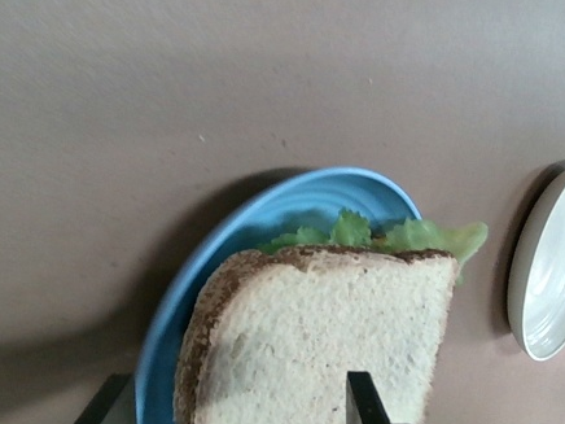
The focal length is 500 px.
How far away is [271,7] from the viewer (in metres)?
0.220

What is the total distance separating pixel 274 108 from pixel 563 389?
0.623 meters

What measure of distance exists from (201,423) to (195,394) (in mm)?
12

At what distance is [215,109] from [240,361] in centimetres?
10.4

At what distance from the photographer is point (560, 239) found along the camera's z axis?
503 mm

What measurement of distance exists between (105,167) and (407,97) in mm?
186

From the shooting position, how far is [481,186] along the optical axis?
1.254 feet

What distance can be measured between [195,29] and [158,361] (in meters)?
0.136

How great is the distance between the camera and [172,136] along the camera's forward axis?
20.4cm

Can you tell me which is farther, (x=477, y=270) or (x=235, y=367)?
(x=477, y=270)

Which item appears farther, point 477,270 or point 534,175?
point 534,175

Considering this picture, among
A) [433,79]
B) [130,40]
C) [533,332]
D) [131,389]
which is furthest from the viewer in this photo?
[533,332]

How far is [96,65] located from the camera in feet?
0.580

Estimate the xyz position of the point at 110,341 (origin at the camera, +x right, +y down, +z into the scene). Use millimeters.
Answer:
(-71, 54, 207)

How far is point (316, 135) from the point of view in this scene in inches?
10.09

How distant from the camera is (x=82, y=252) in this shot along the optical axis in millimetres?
190

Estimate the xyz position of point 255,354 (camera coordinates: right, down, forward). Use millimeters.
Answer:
(-10, 56, 196)

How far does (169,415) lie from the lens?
220 millimetres

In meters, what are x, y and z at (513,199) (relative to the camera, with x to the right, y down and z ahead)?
(0.195, -0.011, 0.425)

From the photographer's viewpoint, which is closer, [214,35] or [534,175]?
[214,35]

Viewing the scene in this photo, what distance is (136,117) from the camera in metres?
0.191

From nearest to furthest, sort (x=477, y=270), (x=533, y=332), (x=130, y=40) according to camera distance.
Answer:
(x=130, y=40), (x=477, y=270), (x=533, y=332)

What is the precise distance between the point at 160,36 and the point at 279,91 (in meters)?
0.064
